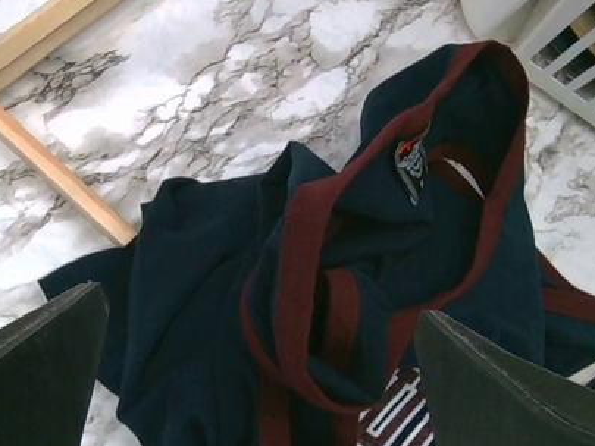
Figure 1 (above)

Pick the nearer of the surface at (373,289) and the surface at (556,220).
The surface at (373,289)
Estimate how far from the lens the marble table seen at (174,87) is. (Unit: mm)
408 mm
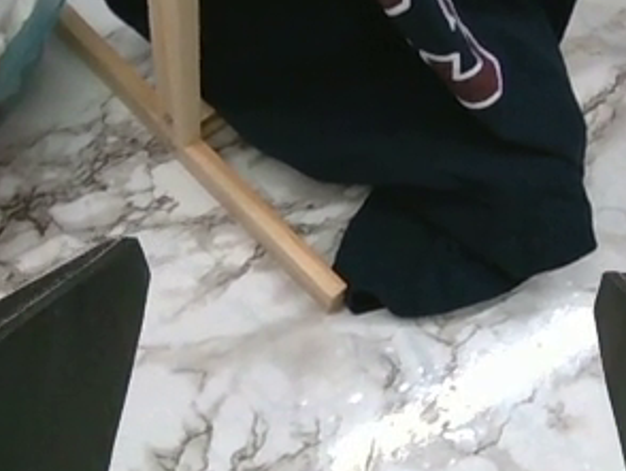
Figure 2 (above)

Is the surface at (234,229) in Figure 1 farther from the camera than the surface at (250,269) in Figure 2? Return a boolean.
False
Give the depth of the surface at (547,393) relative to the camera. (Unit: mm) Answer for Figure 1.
89 mm
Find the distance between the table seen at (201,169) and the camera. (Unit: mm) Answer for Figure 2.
487 mm
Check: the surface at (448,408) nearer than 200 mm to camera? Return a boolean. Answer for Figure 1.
True
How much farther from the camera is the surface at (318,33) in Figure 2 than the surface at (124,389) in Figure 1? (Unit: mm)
129 mm
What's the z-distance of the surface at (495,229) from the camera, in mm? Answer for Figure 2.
452 mm
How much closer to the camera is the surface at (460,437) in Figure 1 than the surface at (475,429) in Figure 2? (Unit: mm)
335 mm
